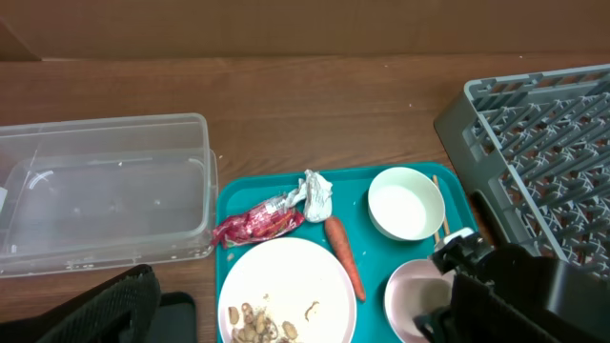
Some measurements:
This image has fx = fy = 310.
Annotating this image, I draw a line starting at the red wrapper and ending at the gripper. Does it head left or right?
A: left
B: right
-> B
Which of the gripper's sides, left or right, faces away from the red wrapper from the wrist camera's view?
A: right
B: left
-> A
